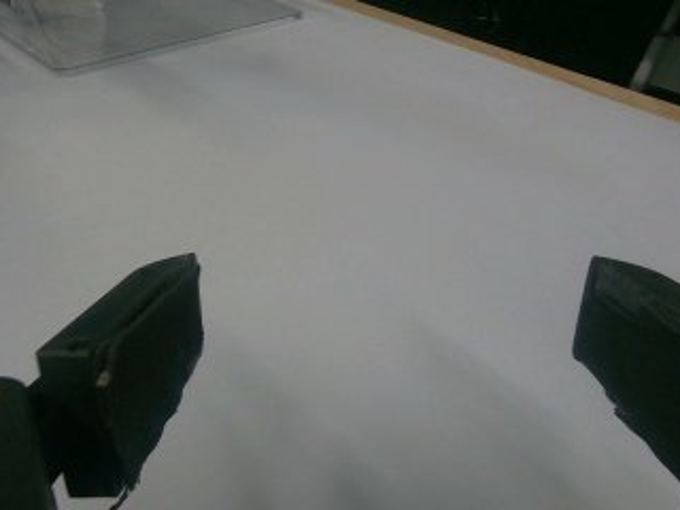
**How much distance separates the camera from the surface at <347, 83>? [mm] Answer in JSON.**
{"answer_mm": 357}

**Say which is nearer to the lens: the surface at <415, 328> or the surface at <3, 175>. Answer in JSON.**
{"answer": "surface at <415, 328>"}

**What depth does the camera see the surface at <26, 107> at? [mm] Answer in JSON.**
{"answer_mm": 297}

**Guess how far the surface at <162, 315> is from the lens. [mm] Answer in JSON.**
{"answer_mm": 75}

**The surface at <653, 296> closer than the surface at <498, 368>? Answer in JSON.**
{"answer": true}

